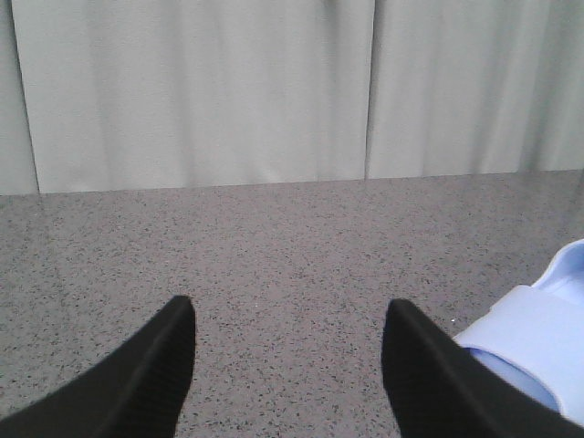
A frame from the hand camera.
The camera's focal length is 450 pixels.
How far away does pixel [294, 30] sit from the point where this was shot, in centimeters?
The depth is 55.3 centimeters.
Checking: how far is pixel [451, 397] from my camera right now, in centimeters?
I'd estimate 7.4 centimeters.
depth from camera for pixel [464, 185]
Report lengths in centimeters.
Around 65.0 centimeters.
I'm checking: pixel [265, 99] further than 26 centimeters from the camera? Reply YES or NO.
YES
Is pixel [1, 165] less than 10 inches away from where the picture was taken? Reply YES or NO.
NO
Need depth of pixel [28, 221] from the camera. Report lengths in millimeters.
About 502 millimeters.
